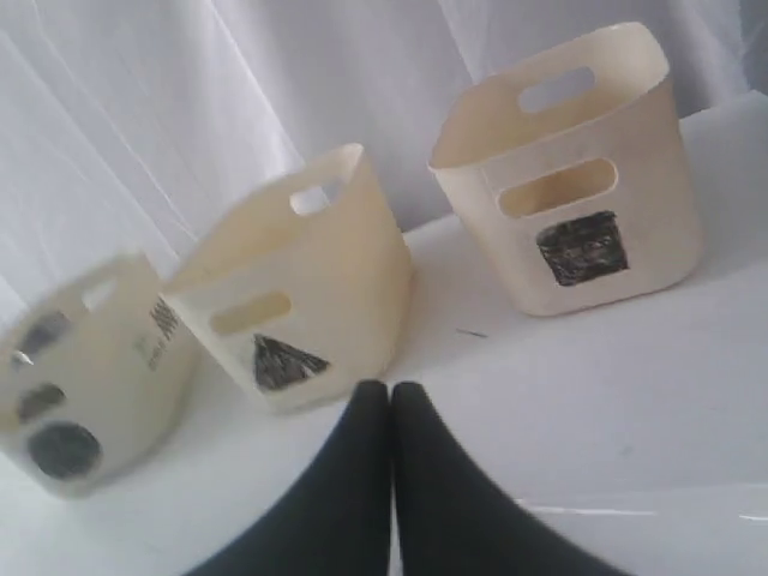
### What is the fingertip distance to the triangle bin at (300, 300)?
[A] 805 mm
[B] 399 mm
[B]

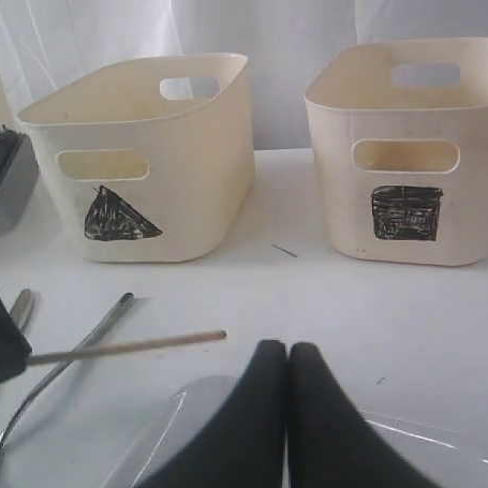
### What is the fingertip distance to the large white plate at (460, 456)?
[A] 100 mm
[B] 203 mm
[C] 414 mm
[D] 844 mm
[B]

